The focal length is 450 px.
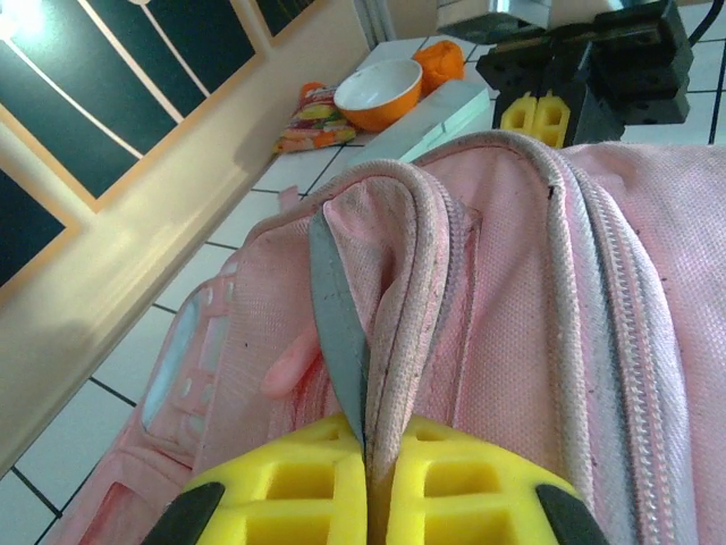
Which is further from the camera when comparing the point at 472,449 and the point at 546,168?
the point at 546,168

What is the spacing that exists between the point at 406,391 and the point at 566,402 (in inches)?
1.10

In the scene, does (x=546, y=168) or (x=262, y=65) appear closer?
(x=546, y=168)

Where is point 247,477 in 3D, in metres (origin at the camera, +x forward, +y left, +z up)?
(0.066, 0.017, -0.030)

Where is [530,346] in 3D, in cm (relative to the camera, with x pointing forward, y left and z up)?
(8.5, -3.2, -1.4)

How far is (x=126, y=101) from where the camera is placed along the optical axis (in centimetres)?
49.9

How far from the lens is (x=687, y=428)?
76 mm

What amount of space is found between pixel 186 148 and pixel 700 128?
1.833 ft

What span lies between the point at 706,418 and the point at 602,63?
208 millimetres

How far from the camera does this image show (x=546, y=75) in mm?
232

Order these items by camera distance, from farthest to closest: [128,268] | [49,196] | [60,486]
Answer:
1. [128,268]
2. [49,196]
3. [60,486]

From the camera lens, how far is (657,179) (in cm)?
10.3

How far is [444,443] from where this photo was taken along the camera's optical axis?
0.248ft

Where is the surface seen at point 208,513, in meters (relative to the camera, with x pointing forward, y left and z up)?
(0.057, 0.020, -0.031)

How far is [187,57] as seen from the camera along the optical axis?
550 millimetres

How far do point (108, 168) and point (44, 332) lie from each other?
0.613 ft

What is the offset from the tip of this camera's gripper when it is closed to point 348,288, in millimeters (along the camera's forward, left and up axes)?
(5, 4, 31)

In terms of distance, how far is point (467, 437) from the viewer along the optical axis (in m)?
0.08

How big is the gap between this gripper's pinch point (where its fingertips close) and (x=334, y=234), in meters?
0.05

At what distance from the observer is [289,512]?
58mm

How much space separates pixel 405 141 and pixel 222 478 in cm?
49.7

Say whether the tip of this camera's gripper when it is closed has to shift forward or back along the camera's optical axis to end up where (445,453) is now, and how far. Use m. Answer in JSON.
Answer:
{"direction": "back", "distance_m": 0.021}

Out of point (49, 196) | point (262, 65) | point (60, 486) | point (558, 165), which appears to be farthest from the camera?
point (262, 65)

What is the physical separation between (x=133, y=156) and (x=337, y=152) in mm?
247

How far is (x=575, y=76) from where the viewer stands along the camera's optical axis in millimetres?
218

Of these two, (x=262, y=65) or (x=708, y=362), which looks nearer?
(x=708, y=362)

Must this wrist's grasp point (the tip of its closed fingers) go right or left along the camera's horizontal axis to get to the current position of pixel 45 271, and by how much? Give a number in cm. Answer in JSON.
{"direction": "left", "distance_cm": 32.6}
